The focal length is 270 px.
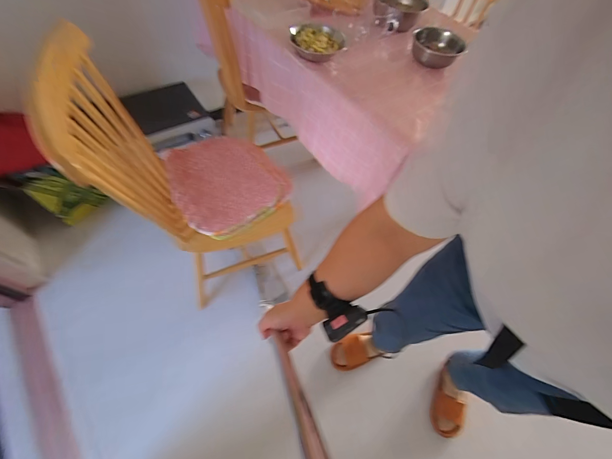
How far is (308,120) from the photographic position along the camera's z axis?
0.979m

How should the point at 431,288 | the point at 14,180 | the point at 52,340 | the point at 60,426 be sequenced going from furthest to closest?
the point at 14,180 > the point at 52,340 > the point at 60,426 > the point at 431,288

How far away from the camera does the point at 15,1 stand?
84.2 centimetres

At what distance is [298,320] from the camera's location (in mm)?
460

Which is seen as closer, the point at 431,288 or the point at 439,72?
the point at 431,288

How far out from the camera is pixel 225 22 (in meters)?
0.892

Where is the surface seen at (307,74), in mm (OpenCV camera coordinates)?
(5, -474, 829)

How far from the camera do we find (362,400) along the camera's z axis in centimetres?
108.2

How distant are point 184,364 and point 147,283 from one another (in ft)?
1.149

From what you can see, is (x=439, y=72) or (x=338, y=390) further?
(x=338, y=390)

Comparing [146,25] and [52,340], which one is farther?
[146,25]

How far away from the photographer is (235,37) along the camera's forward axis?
96.0cm

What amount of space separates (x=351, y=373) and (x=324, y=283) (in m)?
0.922

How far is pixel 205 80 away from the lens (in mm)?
1547

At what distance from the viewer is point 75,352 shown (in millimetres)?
883

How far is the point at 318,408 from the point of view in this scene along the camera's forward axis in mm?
1057

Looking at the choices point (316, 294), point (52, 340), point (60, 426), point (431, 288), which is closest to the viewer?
point (316, 294)

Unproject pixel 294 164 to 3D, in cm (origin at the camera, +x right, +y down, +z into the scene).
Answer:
(-6.5, -35.6, 148.6)

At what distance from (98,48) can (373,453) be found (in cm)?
188.9

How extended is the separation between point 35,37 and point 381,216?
4.556ft

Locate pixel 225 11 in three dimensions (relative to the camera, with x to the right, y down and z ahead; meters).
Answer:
(-0.254, -0.688, 0.853)

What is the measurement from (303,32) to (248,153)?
43.9 cm

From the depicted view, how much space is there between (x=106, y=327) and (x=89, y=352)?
0.287 ft
